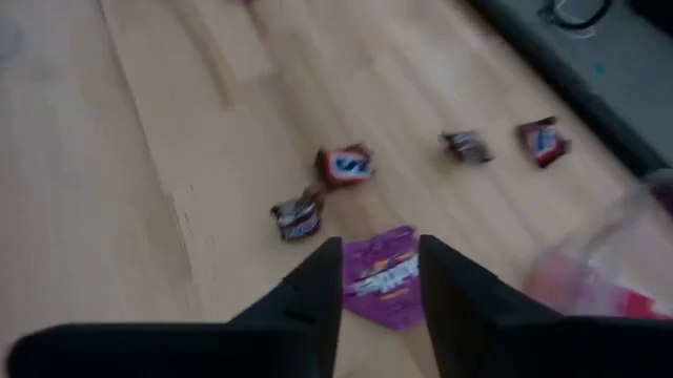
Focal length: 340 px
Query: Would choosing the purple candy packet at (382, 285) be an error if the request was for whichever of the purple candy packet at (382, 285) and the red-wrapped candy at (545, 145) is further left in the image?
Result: No
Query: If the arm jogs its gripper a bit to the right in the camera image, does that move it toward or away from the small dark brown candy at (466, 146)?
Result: Toward
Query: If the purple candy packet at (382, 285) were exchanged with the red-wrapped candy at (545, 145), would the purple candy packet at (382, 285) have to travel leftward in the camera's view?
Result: No
